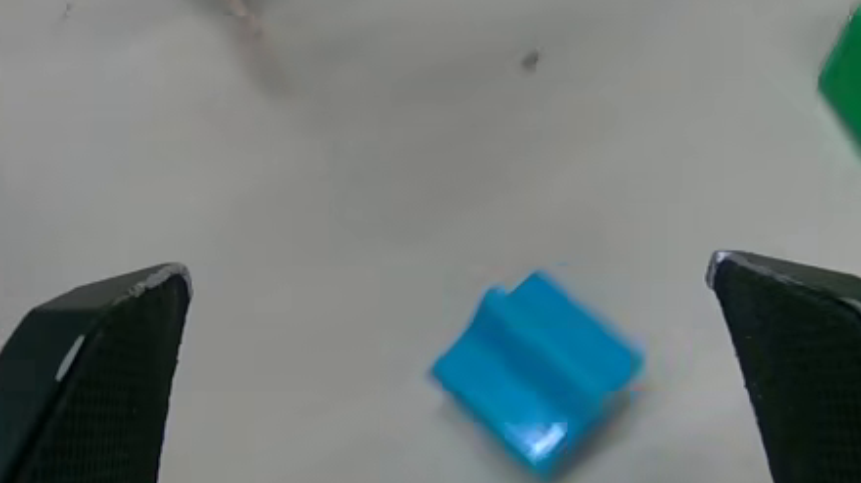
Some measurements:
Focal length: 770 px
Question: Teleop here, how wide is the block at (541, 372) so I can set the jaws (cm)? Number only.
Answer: 3.2

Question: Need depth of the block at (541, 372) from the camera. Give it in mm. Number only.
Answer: 149

